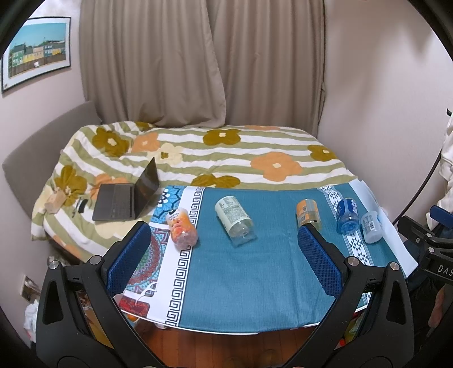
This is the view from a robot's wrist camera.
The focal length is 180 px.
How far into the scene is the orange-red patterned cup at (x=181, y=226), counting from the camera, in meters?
0.354 m.

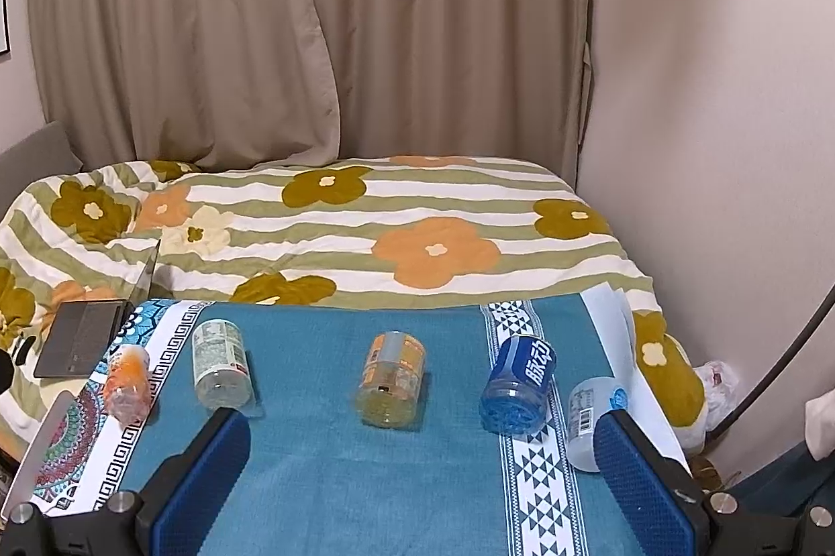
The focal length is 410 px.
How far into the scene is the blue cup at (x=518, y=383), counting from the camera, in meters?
0.364 m.

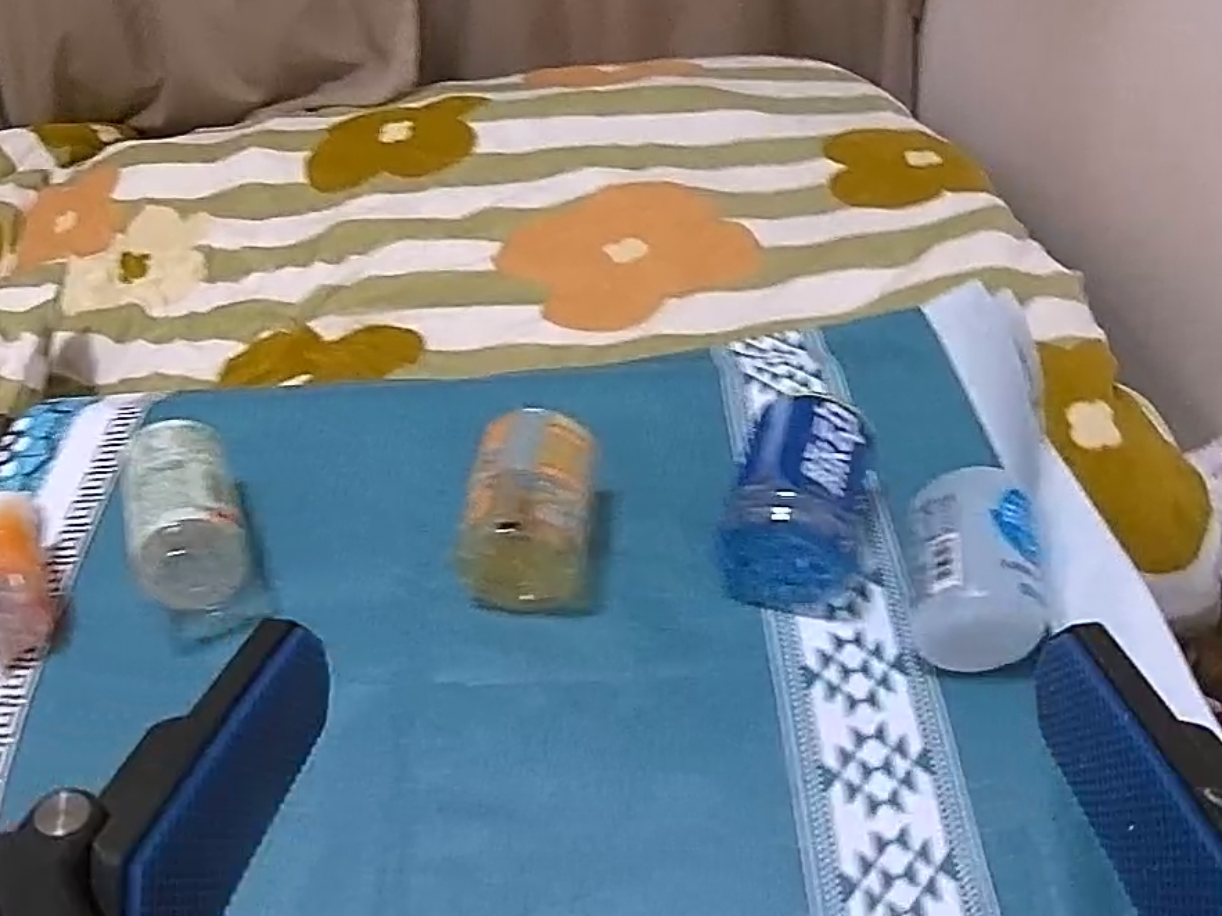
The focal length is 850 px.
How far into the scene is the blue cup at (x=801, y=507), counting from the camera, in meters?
0.361 m.

